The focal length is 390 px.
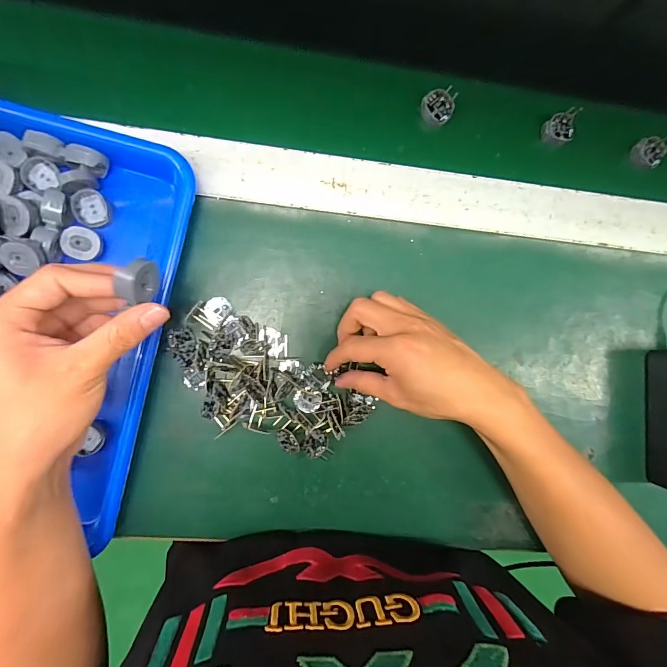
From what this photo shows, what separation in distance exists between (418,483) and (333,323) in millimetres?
165

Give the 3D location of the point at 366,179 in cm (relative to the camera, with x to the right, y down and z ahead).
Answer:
(2.9, -13.7, 34.3)

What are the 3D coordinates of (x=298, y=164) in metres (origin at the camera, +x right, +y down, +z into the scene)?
(-0.031, -0.149, 0.338)

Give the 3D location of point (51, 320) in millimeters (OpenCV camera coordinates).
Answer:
(-175, -8, 239)

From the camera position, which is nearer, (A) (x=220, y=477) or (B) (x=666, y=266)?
(A) (x=220, y=477)

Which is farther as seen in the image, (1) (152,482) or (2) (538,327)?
(2) (538,327)

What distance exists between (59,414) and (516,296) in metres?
0.36

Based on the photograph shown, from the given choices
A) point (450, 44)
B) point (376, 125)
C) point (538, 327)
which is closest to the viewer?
point (538, 327)

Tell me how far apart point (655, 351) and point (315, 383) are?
32.9cm

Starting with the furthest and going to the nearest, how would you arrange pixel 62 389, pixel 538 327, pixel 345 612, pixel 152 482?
pixel 538 327 > pixel 152 482 > pixel 345 612 > pixel 62 389

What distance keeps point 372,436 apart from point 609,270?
280mm

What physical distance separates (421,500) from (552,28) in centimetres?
86.5

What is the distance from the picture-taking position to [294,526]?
1.120ft

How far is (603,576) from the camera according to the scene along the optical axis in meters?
0.29

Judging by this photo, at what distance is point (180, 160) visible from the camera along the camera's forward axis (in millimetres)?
301

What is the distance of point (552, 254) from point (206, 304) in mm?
319

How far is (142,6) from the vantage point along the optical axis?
85.7 centimetres

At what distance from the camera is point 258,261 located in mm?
341

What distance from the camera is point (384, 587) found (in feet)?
0.87

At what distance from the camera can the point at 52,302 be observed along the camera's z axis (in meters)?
0.22

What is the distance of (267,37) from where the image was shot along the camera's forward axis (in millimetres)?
941

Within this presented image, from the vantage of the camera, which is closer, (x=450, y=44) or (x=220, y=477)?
(x=220, y=477)

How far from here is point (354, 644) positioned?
0.720ft
